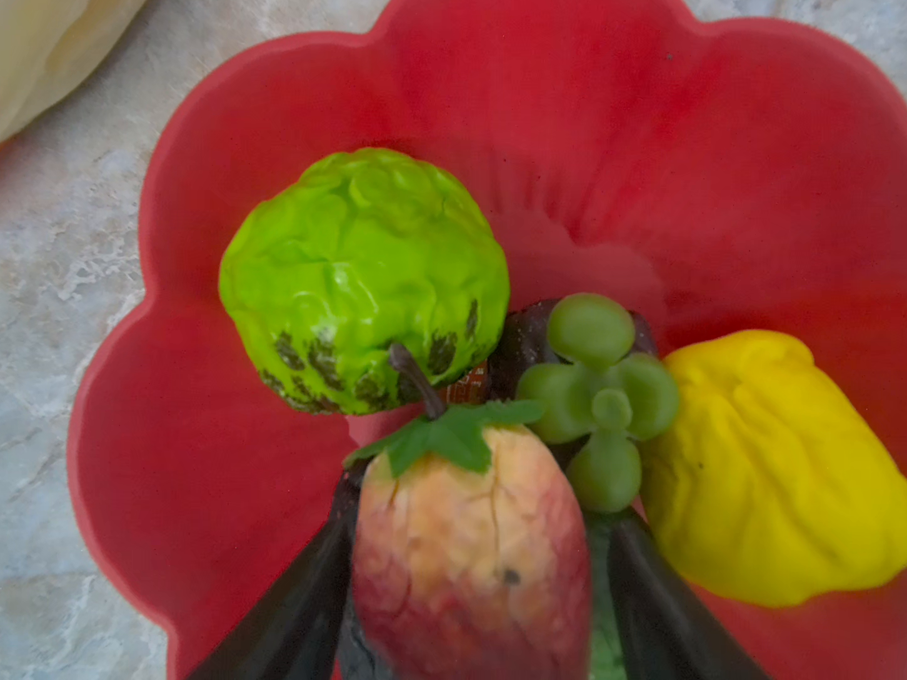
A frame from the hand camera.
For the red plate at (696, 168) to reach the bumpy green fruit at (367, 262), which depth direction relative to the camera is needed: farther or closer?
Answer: closer
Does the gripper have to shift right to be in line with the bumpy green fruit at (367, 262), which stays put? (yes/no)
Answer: no
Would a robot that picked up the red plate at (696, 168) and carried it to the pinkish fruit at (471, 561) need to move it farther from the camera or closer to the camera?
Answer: closer
